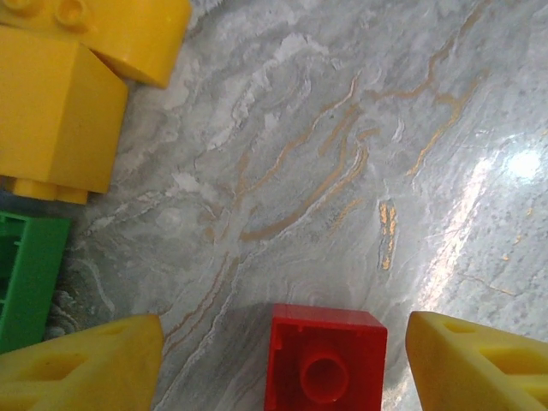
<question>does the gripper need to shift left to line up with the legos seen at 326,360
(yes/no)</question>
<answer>no</answer>
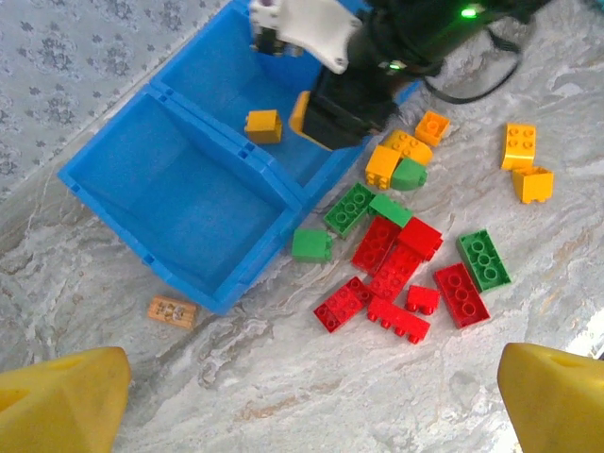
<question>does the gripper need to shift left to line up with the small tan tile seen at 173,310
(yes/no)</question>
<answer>yes</answer>
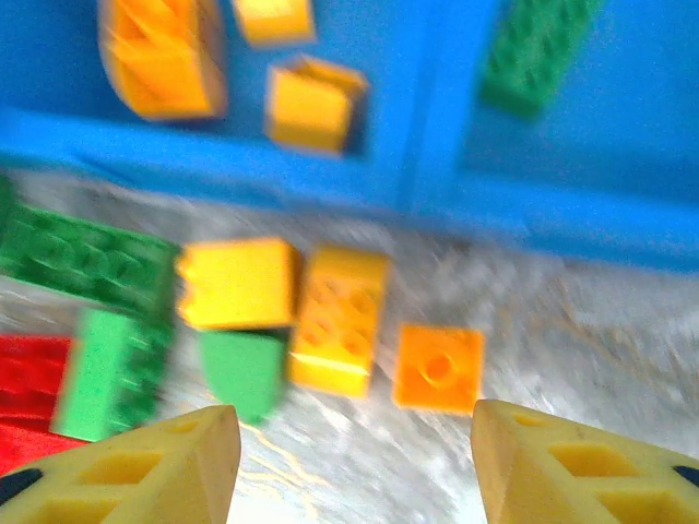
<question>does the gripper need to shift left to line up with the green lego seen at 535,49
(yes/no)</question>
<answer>no</answer>
